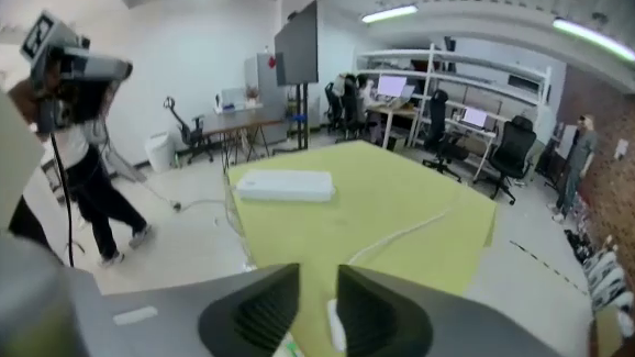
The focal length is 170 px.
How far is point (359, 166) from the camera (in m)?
0.524
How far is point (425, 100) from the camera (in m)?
2.726
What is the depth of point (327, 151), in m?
0.633
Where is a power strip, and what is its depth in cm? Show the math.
Position in the image: (287, 188)
Endpoints: (236, 186), (333, 186)
Span in pixels = 333 − 236 = 97 px
Actual span ≈ 21.9 cm
Distance from the camera = focal length × actual span ÷ span in pixels = 170 × 21.9 ÷ 97 = 38.4 cm
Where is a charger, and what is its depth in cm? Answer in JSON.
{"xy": [333, 324], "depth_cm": 15.5}
